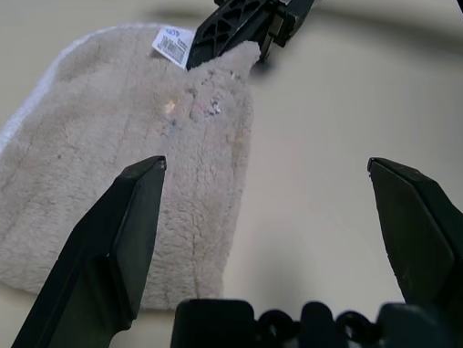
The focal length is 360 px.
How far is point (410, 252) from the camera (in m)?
0.092
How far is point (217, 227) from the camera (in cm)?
19.1
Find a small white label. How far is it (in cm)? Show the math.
Pixel: (173, 41)
Edge pixels: (154, 40), (188, 50)
Size in the image = √((188 − 154)² + (50 − 40)²) = 35 px
Physical size ≈ 2.3 cm
Depth = focal length × physical size ÷ size in the image = 360 × 2.3 ÷ 35 = 23.7 cm
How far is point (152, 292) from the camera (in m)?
0.170
